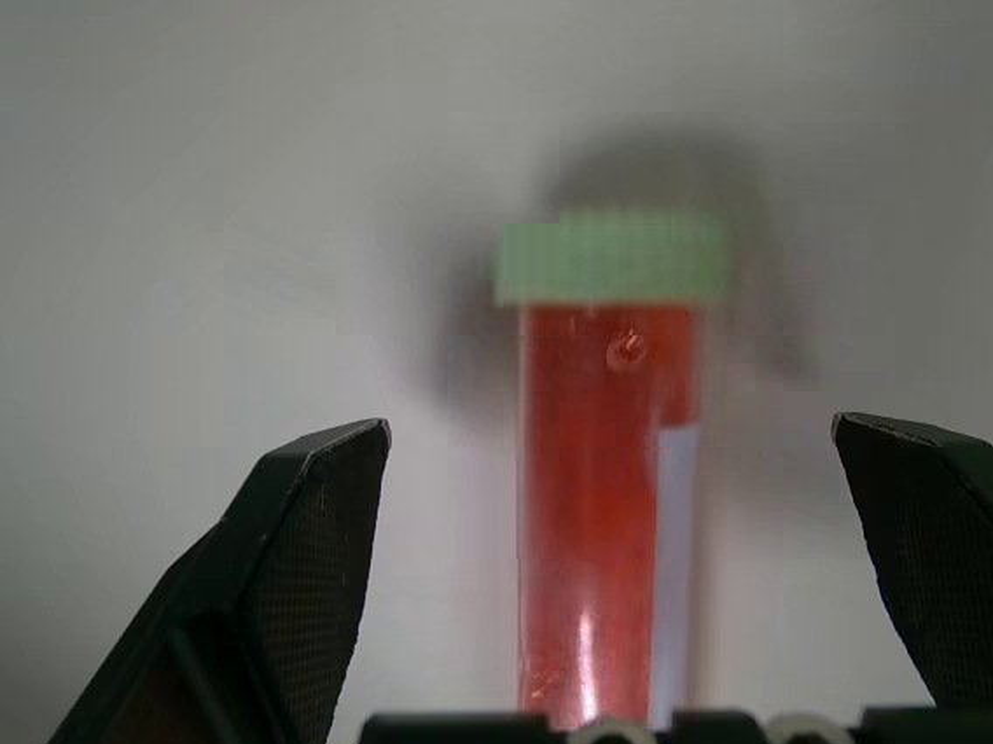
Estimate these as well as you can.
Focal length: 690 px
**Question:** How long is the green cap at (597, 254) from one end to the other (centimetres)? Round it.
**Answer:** I'd guess 3 cm.

